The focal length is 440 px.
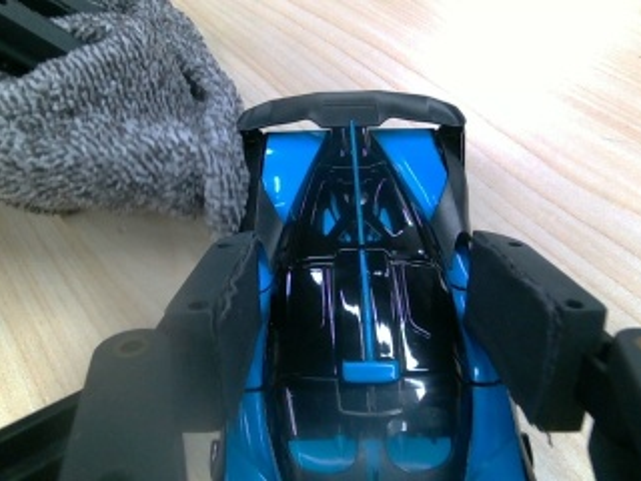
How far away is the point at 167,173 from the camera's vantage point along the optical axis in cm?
12.3

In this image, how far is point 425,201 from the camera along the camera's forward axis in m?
0.104

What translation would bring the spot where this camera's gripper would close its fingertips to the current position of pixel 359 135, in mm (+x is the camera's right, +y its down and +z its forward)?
(1, -35, 8)

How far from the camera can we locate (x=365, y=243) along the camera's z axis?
92 millimetres

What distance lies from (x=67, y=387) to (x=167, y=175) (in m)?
0.067

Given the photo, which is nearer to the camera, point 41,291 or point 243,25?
point 41,291

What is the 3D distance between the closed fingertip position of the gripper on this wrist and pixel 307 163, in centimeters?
3.0

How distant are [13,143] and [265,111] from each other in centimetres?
6.5

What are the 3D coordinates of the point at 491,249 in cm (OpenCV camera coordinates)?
(3.2, 0.2, 8.1)

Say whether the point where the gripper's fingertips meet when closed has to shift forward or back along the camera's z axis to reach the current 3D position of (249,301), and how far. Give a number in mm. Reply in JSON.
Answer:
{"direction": "back", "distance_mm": 30}

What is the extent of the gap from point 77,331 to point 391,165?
10.6cm

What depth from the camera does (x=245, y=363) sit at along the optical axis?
0.265ft

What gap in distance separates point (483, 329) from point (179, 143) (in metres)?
0.093

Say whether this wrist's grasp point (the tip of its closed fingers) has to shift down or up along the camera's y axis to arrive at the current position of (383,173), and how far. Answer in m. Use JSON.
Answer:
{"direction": "up", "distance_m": 0.023}

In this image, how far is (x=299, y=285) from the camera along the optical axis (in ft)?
0.295

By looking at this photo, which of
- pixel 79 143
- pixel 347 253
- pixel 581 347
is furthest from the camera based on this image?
pixel 79 143

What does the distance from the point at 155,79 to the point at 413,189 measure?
0.082 metres

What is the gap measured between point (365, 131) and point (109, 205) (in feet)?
0.248

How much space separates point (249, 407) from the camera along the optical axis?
82 millimetres

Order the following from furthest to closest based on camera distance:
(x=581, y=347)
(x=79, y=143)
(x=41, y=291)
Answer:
(x=41, y=291) > (x=79, y=143) > (x=581, y=347)

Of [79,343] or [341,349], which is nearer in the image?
[341,349]

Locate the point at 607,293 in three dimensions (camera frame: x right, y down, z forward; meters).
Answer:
(0.087, 0.016, 0.130)

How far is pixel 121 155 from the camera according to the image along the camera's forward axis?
0.118 metres

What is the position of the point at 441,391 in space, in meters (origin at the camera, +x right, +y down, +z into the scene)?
(0.022, 0.028, 0.079)

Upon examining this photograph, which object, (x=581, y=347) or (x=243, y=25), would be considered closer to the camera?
(x=581, y=347)

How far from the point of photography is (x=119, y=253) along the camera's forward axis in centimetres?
14.8

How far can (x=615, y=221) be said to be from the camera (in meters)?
0.144
